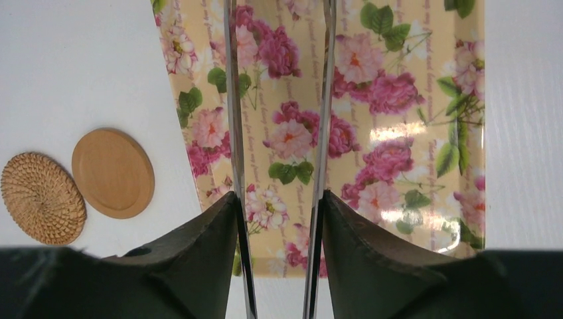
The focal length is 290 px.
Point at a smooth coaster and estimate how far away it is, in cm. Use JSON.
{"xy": [112, 167], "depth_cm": 27.1}
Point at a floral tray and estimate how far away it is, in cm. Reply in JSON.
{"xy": [405, 174], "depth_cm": 21.2}
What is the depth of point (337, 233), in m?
0.104
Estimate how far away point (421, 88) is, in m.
0.194
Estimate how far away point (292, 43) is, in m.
0.205
